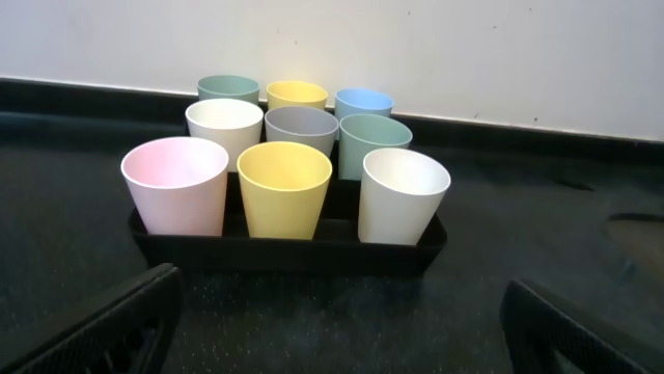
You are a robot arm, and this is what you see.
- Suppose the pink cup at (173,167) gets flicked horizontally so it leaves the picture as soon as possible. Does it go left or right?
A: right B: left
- B
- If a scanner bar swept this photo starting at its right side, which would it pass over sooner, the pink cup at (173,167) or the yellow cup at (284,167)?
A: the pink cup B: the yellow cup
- B
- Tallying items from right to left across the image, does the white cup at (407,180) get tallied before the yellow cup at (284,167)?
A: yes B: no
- A
